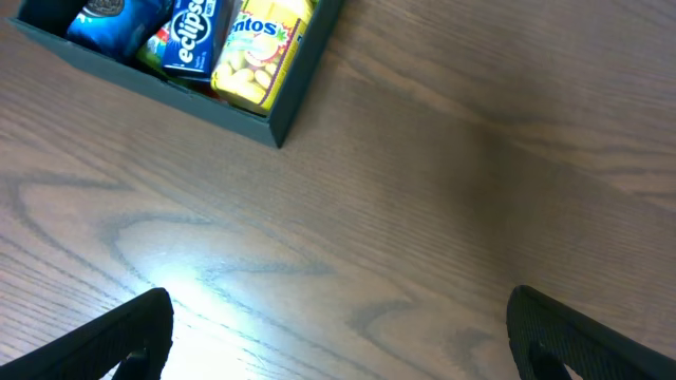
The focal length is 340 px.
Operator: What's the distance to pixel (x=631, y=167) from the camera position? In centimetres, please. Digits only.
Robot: 34.3
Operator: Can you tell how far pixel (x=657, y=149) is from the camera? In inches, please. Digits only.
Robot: 13.7
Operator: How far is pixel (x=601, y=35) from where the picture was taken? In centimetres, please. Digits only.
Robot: 36.0
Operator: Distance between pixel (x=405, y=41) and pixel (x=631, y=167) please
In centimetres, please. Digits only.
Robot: 26.1
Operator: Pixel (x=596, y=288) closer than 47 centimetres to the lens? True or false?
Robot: true
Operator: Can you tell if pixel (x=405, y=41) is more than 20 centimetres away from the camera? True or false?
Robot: true
